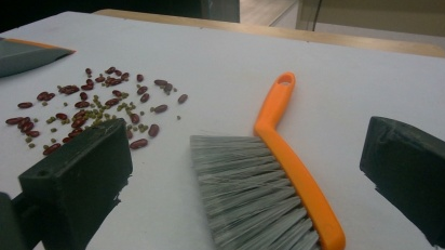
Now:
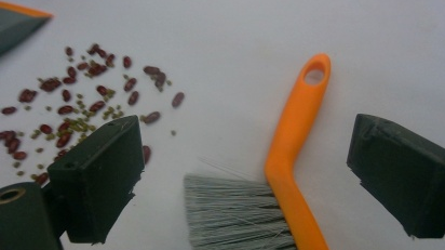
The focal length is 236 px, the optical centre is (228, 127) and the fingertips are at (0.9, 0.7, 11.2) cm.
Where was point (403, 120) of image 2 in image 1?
[349, 110]
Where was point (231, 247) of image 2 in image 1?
[233, 180]
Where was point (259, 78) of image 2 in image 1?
[245, 88]
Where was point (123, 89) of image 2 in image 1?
[136, 93]
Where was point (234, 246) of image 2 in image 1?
[236, 180]
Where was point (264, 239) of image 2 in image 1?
[260, 175]
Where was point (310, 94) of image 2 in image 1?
[283, 90]
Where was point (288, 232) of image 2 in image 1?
[280, 167]
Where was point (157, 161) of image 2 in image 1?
[164, 135]
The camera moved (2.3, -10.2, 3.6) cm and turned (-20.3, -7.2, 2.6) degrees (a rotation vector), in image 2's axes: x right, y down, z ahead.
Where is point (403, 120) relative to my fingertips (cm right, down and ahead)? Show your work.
Match in image 1: (349, 110)
Lens distortion: small
Corrected for the turn = (349, 110) rotated by (20.3, 7.2, -2.6) degrees = (402, 7)
Disparity in y = 7 - 120 = -113 px
Pixels from centre = 7 - 127 = -120 px
Depth = (focal length · move down - pixels from centre · move ahead) / disparity = (236 · (-10.2) - (-120) · 3.6) / (-113) = (-2407.2 - (-432)) / (-113) = -1975.2 / (-113) = 17.5 cm
Right of the camera = (x - centre x) · depth / focal length = (403 - 228) · 17.5 / 236 = 13.0 cm
Down from the camera = (y - centre y) · depth / focal length = (120 - 127) · 17.5 / 236 = -0.5 cm
From the fingertips = (right, down, depth) - fingertips = (13.0, -0.5, 17.5) - (0.9, 0.7, 11.2) = (12.1, -1.2, 6.3) cm
If I closed now, would that point be between the fingertips? no
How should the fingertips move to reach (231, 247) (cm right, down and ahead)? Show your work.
Match in image 1: (233, 180)
Lens distortion: small
Corrected for the turn = (233, 180) rotated by (20.3, 7.2, -2.6) degrees = (263, 94)
Disparity in y = 94 - 247 = -153 px
Pixels from centre = 94 - 127 = -33 px
Depth = (focal length · move down - pixels from centre · move ahead) / disparity = (236 · (-10.2) - (-33) · 3.6) / (-153) = (-2407.2 - (-118.8)) / (-153) = -2288.4 / (-153) = 15.0 cm
Right of the camera = (x - centre x) · depth / focal length = (231 - 228) · 15.0 / 236 = 0.2 cm
Down from the camera = (y - centre y) · depth / focal length = (247 - 127) · 15.0 / 236 = 7.6 cm
From the fingertips = (right, down, depth) - fingertips = (0.2, 7.6, 15.0) - (0.9, 0.7, 11.2) = (-0.7, 6.9, 3.8) cm
If I closed now, would that point be between the fingertips? no
